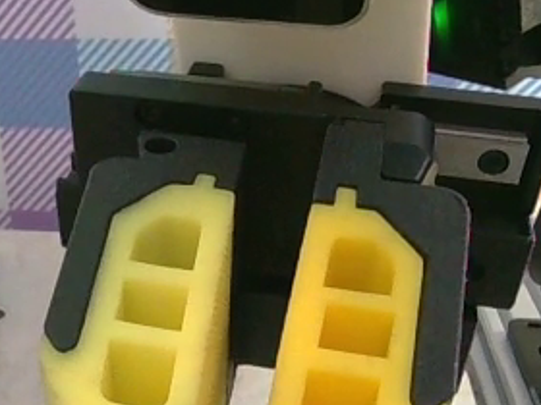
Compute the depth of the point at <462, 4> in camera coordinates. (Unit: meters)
0.236 meters
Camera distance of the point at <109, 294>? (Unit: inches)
4.6 inches
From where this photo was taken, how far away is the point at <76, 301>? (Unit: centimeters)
11.7 centimeters
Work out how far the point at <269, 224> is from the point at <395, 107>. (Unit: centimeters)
3.4 centimeters
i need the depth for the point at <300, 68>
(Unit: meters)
0.156 meters
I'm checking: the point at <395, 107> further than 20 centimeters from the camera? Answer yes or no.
No
